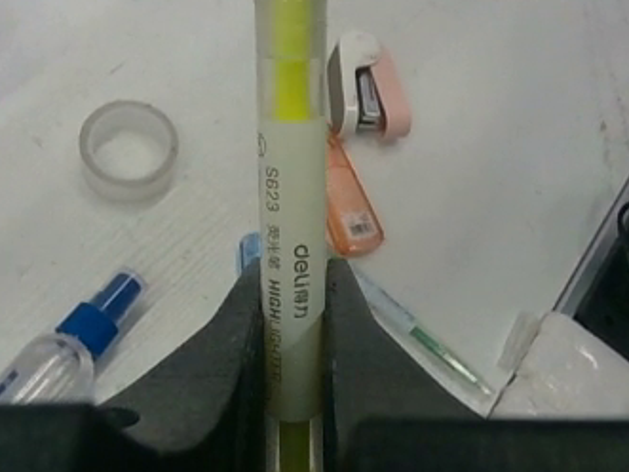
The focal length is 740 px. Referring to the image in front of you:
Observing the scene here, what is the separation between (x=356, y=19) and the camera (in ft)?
1.546

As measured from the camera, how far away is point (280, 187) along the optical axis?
4.18 inches

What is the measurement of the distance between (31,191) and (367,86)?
0.189 metres

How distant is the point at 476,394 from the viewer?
0.381m

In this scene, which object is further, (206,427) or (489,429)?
(206,427)

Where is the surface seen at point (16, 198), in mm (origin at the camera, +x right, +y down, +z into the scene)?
(-147, -19, 368)

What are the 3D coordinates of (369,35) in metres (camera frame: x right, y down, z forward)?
(0.033, -0.118, 0.430)

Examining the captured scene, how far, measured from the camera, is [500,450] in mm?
35

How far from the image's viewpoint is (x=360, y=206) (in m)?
0.397

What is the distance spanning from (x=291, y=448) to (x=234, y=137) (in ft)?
1.008

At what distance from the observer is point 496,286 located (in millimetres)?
412

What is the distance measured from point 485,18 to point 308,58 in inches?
17.12

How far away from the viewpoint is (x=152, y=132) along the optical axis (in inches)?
15.58

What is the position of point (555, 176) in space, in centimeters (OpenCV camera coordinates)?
(15.0, -3.7, 45.6)

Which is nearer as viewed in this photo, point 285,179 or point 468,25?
point 285,179

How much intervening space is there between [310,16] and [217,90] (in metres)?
0.331

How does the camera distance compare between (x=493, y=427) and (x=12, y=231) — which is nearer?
(x=493, y=427)

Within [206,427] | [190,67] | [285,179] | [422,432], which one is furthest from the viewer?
[190,67]

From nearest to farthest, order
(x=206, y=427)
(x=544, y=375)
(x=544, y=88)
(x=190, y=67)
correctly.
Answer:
(x=206, y=427) → (x=544, y=375) → (x=190, y=67) → (x=544, y=88)

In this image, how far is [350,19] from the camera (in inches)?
18.52

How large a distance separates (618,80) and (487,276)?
0.651 feet

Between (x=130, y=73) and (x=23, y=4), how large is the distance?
0.240 ft

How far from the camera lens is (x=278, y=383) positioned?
11.7 cm
